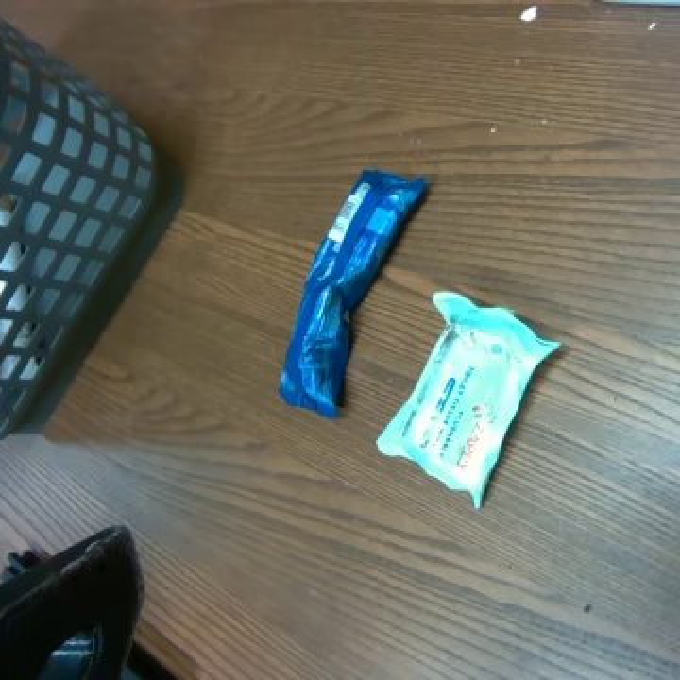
the blue packet at (x=386, y=195) side relative to gripper (left/right)	Left
finger-to-teal packet at (x=448, y=427) gap	12 inches
